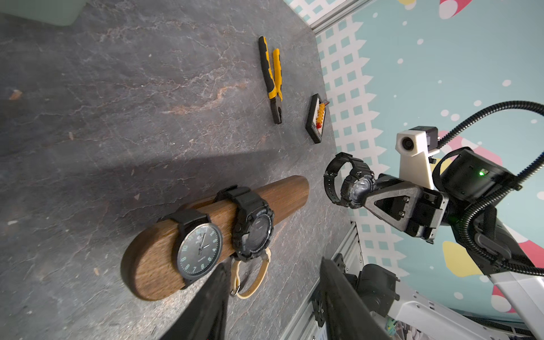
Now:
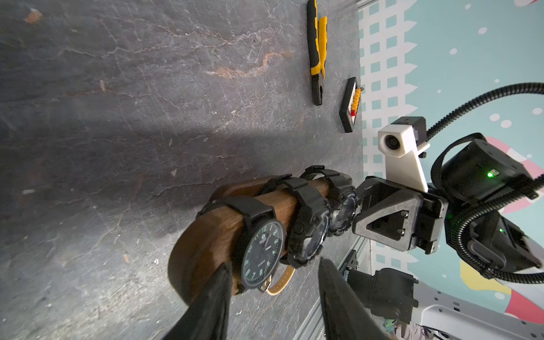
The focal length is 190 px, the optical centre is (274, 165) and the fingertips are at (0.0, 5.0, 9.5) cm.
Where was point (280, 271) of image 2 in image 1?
[253, 276]
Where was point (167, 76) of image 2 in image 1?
[127, 120]
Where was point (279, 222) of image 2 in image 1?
[215, 225]
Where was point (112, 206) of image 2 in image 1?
[82, 228]
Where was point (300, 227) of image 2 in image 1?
[238, 226]
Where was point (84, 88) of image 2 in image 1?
[55, 140]
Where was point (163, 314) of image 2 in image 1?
[133, 320]
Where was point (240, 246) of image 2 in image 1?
[176, 247]
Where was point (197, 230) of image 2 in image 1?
[139, 239]
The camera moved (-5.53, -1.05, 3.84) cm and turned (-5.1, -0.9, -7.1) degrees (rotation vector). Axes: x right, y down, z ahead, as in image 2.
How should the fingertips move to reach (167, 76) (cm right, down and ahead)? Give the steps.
Same point in image 1: (127, 120)
Lens distortion: small
Without the rotation = (127, 120) rotated by (5.1, 0.9, 7.1) degrees = (135, 84)
Shift in x = 135 - 167 = -32 px
Pixels from centre = 135 - 274 = -139 px
Depth = (focal length * move right - pixels from centre * move ahead) / shift = (190 * (-5.53) - (-139) * 3.84) / (-32) = (-1050.7 - (-533.76)) / (-32) = -516.94 / (-32) = 16.2 cm
Right of the camera: about -9.1 cm
Down from the camera: about -7.1 cm
Offset = (right, down, depth) - fingertips = (-9.1, -7.1, 16.2) - (0.0, 5.0, 9.5) = (-9.1, -12.1, 6.7) cm
Between the fingers? no
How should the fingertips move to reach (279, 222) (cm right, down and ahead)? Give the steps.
Same point in image 1: (215, 225)
Lens distortion: small
Without the rotation = (215, 225) rotated by (5.1, 0.9, 7.1) degrees = (214, 199)
Shift in x = 214 - 279 = -65 px
Pixels from centre = 214 - 274 = -60 px
Depth = (focal length * move right - pixels from centre * move ahead) / shift = (190 * (-5.53) - (-60) * 3.84) / (-65) = (-1050.7 - (-230.4)) / (-65) = -820.3 / (-65) = 12.6 cm
Right of the camera: about 0.3 cm
Down from the camera: about 3.5 cm
Offset = (right, down, depth) - fingertips = (0.3, 3.5, 12.6) - (0.0, 5.0, 9.5) = (0.3, -1.5, 3.1) cm
Between the fingers? no
